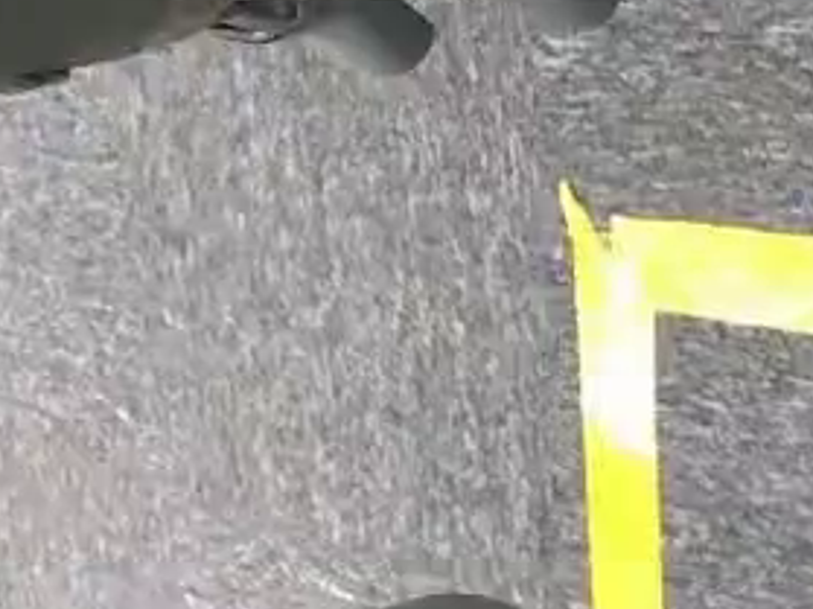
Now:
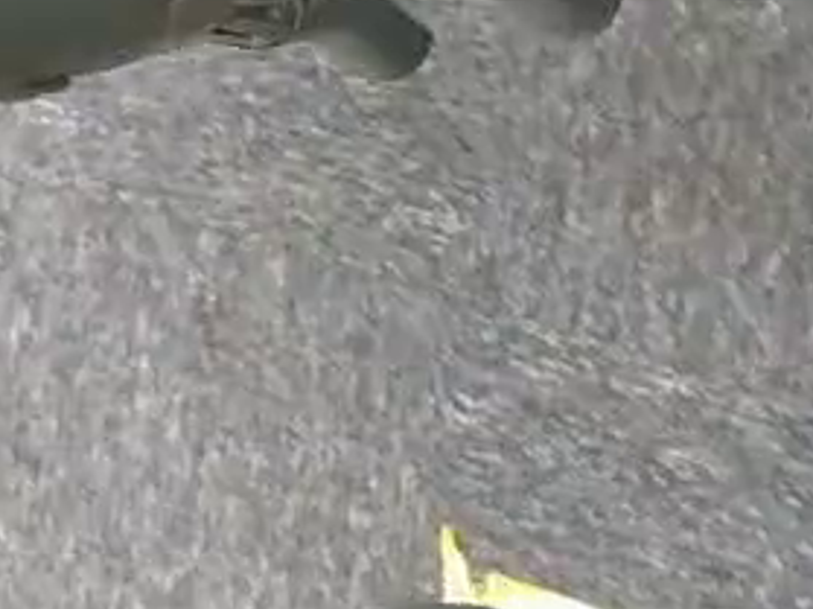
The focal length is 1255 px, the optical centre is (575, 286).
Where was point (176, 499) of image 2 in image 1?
[308, 235]
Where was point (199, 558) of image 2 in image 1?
[341, 286]
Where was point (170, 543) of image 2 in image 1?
[312, 280]
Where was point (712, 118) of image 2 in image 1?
out of view
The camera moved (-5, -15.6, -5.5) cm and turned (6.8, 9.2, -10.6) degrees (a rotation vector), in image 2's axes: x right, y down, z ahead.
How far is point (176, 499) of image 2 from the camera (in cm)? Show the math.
Match in image 1: (308, 235)
Lens distortion: small
Corrected for the turn = (308, 235) rotated by (-6.8, -9.2, 10.6) degrees = (90, 315)
Disparity in y = 315 - 499 = -184 px
Pixels from centre = 315 - 286 = 29 px
Depth = (focal length * move down - pixels from centre * move ahead) / disparity = (1255 * (-15.6) - 29 * (-5.5)) / (-184) = (-19578 - (-159.5)) / (-184) = -19418.5 / (-184) = 105.5 cm
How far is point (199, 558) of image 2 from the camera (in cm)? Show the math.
Match in image 1: (341, 286)
Lens distortion: small
Corrected for the turn = (341, 286) rotated by (-6.8, -9.2, 10.6) degrees = (113, 374)
Disparity in y = 374 - 558 = -184 px
Pixels from centre = 374 - 286 = 88 px
Depth = (focal length * move down - pixels from centre * move ahead) / disparity = (1255 * (-15.6) - 88 * (-5.5)) / (-184) = (-19578 - (-484)) / (-184) = -19094 / (-184) = 103.8 cm
